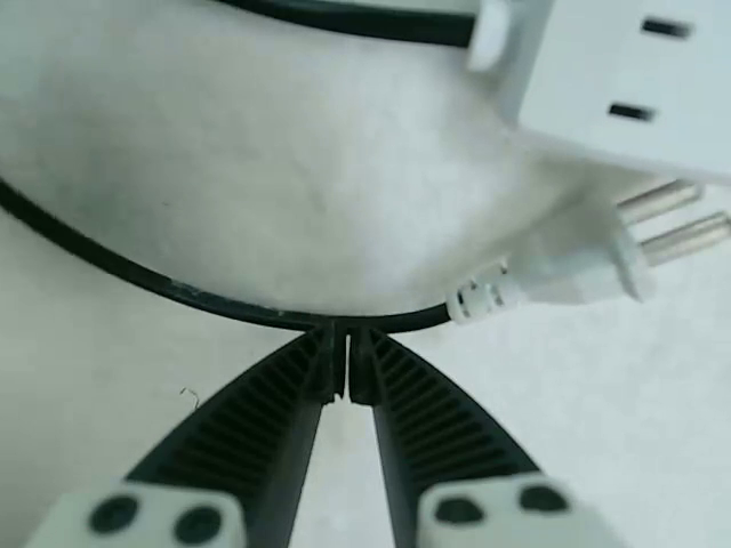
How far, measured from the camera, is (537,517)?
70mm

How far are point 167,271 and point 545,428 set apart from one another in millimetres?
115

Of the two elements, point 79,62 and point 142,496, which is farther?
point 79,62

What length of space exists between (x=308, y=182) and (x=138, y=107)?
3.9 centimetres

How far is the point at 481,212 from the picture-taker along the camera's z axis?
121 mm

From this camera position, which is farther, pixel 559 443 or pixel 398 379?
pixel 559 443

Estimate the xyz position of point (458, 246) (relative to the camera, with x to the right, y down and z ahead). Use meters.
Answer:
(0.020, -0.007, 0.126)

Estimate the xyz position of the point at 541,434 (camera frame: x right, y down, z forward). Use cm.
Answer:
(4.9, 4.7, 15.3)

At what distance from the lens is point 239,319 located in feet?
0.446

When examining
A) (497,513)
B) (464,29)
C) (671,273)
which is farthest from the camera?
(671,273)

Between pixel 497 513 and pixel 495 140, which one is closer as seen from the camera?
pixel 497 513

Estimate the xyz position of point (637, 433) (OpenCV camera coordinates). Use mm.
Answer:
(77, 47, 152)

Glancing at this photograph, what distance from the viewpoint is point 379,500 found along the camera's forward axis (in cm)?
18.0

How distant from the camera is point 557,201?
4.66 inches

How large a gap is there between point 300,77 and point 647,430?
0.448 feet

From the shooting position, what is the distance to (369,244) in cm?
12.7

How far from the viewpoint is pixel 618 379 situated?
14.2 centimetres

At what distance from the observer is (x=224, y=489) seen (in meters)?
0.079

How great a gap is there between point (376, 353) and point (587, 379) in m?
0.064

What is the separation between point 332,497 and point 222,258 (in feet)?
0.322

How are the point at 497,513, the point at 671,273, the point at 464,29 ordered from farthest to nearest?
the point at 671,273 > the point at 464,29 > the point at 497,513

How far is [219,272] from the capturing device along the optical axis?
133mm

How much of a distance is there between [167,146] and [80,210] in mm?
30
